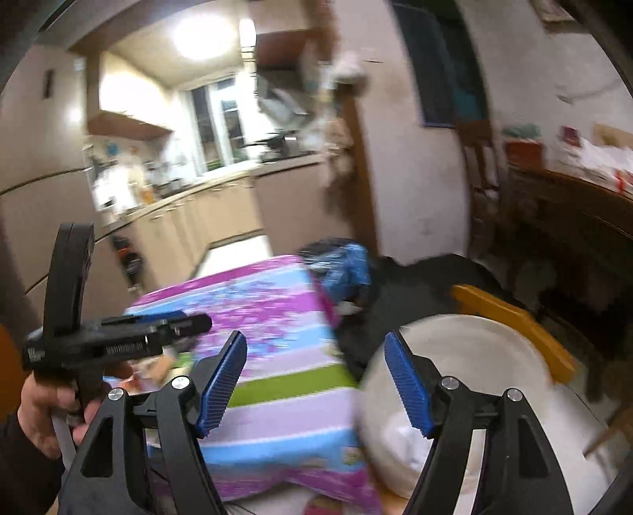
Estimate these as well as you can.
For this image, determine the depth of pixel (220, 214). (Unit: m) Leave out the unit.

2.76

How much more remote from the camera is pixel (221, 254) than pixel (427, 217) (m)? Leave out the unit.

1.33

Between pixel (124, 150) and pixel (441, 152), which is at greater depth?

pixel (124, 150)

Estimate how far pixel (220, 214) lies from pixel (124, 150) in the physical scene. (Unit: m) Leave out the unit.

1.47

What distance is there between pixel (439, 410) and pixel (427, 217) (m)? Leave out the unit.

1.39

